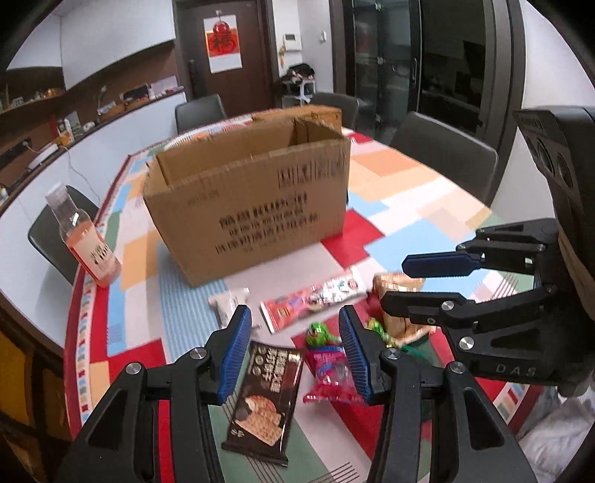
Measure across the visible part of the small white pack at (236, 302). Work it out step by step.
Actual span ≈ 3.9 cm
Opposite edges: (216, 312), (247, 297)
Span in the image = √((247 - 216)² + (312 - 297)²) = 34 px
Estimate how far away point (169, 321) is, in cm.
25.3
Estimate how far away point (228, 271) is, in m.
0.29
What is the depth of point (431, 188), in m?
0.43
